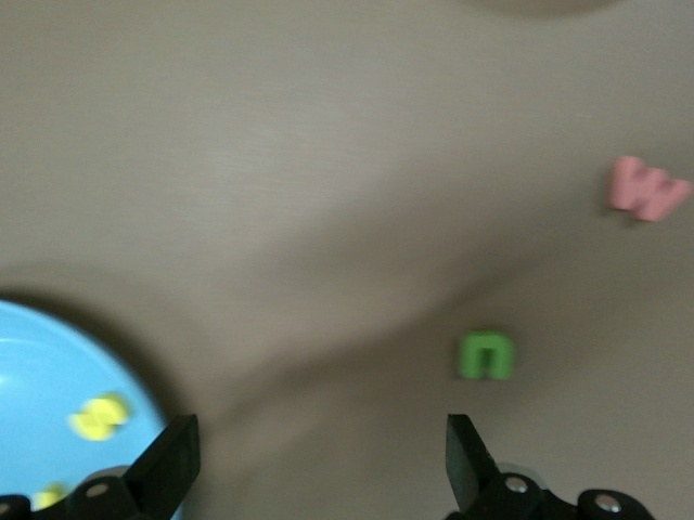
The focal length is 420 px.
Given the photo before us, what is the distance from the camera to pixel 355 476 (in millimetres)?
235

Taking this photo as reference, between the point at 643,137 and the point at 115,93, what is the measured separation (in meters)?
0.258

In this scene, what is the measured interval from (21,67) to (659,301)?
340 millimetres

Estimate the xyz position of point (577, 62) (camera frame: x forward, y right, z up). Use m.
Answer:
(0.198, 0.108, 0.097)

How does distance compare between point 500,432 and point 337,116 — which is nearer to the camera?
point 337,116

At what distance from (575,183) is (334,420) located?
17.6 cm

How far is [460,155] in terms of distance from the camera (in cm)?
20.6

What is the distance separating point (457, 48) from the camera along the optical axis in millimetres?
198

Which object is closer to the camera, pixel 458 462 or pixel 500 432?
pixel 458 462

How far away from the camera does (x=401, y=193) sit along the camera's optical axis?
0.687 ft

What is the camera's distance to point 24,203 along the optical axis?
0.211m

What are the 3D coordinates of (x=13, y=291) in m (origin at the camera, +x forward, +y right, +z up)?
(0.218, -0.177, -0.014)

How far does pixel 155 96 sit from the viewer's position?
0.203 meters

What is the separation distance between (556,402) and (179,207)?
22.4 centimetres

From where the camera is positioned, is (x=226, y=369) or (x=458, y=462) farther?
(x=226, y=369)

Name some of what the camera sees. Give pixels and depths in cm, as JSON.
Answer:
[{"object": "blue plate", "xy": [43, 368], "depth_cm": 21.8}]

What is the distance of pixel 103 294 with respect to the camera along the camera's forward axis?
218 mm

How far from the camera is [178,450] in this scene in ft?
0.432
